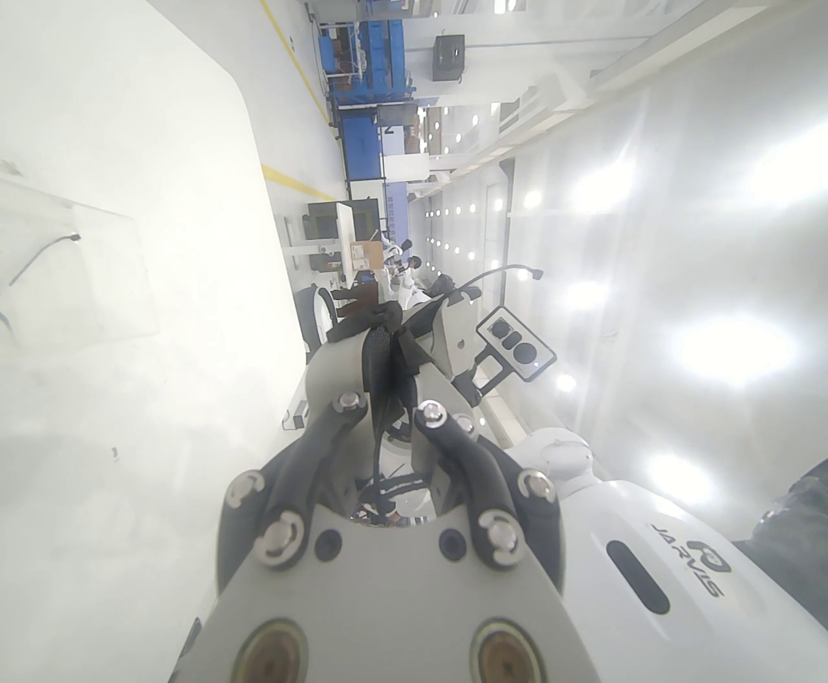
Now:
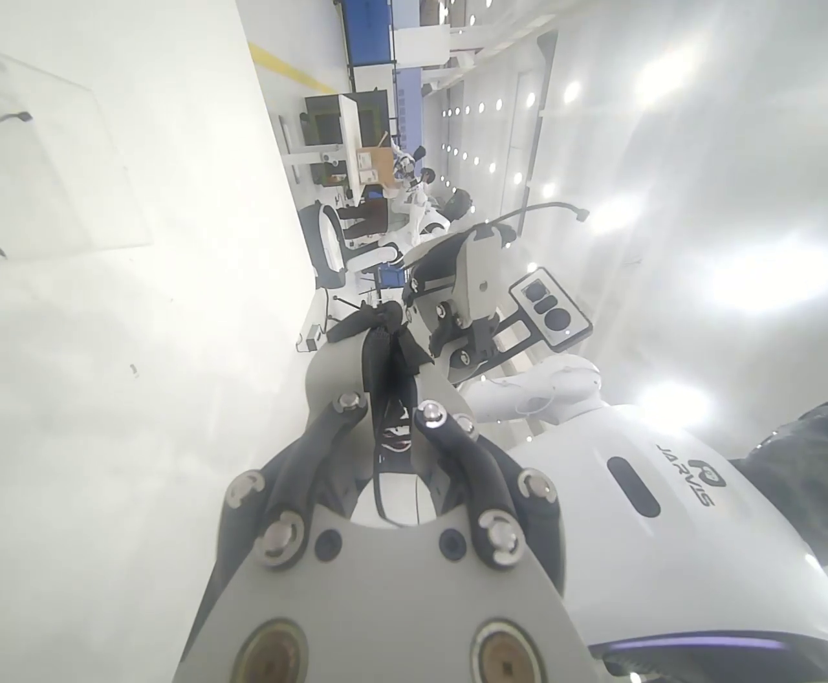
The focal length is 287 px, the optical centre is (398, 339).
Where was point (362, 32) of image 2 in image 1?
[358, 157]
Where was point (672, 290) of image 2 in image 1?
[652, 360]
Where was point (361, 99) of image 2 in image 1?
[355, 205]
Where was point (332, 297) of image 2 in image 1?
hidden
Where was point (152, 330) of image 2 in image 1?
[144, 412]
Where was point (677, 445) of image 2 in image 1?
[673, 524]
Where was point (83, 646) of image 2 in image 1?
out of view
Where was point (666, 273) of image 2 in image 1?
[642, 345]
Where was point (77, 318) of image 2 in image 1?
[77, 403]
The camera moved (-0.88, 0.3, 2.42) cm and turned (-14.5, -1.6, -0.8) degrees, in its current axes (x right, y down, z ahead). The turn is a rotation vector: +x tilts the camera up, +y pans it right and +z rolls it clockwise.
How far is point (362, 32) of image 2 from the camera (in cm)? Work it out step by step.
In image 1: (358, 157)
Lens distortion: small
Without the rotation = (358, 157) rotated by (14.5, 1.6, 0.8) degrees = (361, 33)
Disparity in x = 361 - 362 = -1 px, too small to triangulate
Estimated depth ≈ 460.8 cm
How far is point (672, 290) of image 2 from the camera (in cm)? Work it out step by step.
In image 1: (652, 360)
Lens distortion: small
Without the rotation = (652, 360) rotated by (14.5, 1.6, 0.8) degrees = (670, 290)
Disparity in x = 670 - 672 = -2 px, too small to triangulate
Estimated depth ≈ 353.0 cm
